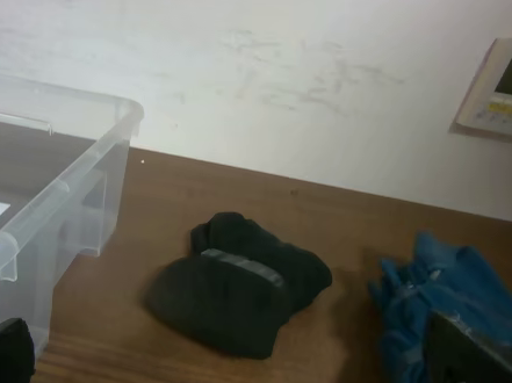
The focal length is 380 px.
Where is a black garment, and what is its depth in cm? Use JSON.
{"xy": [218, 296], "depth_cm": 29.9}
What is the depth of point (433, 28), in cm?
52.6
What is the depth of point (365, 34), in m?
0.535
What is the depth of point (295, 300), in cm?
33.3
